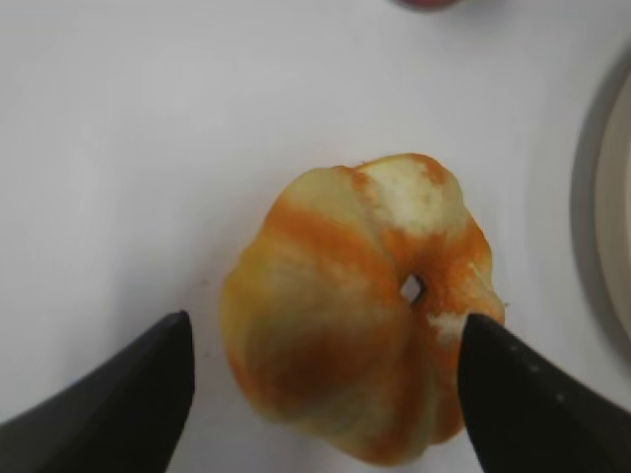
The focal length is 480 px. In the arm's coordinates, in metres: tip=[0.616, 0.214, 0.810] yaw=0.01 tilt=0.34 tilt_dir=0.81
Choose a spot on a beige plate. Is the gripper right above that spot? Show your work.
Beige plate: pixel (614, 165)
Going straight down, the gripper lands at: (327, 353)
Gap right in the picture ≈ 0.109 m
Gap up in the picture ≈ 0.048 m
Picture right, in the arm's axes = (cos(yaw), sin(yaw)) = (cos(0.01), sin(0.01)) = (1.000, 0.010)
Picture up, in the arm's axes = (-sin(yaw), cos(yaw)) = (-0.010, 1.000)
Move = gap right × picture right + gap up × picture up = 0.109 × (1.000, 0.010) + 0.048 × (-0.010, 1.000) = (0.109, 0.049) m
Target = tip + move = (0.616, 0.214) + (0.109, 0.049) = (0.725, 0.263) m
Length of the move = √(0.109² + 0.049²) = 0.120 m
Lined up (within 0.02 m)? 0.120 ≥ 0.02, so no
